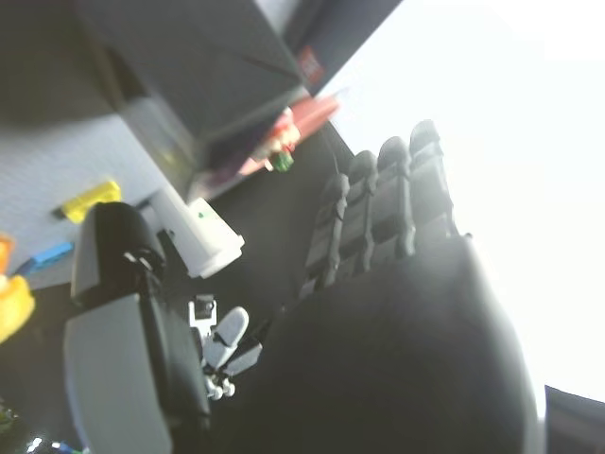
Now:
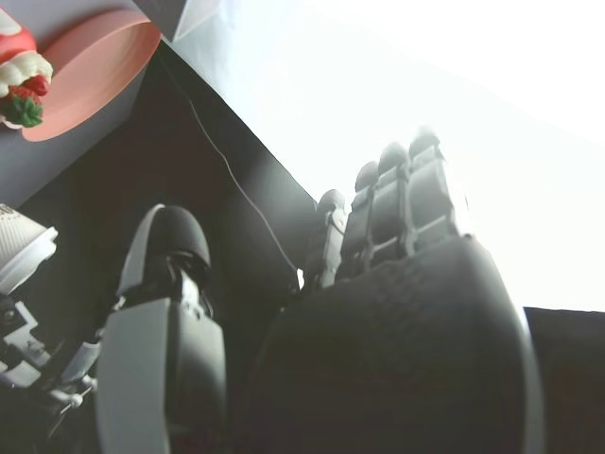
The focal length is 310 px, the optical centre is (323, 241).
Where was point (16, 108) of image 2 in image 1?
[279, 157]
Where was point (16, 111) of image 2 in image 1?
[280, 160]
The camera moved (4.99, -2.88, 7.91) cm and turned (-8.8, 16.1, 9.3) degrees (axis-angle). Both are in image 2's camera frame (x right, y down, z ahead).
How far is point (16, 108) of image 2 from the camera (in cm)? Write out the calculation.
Match in image 1: (279, 157)
Lens distortion: too large to triangulate
Depth by eye: about 18.4 cm
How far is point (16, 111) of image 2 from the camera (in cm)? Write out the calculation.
Match in image 1: (280, 160)
Lens distortion: too large to triangulate
Depth by eye: about 18.4 cm
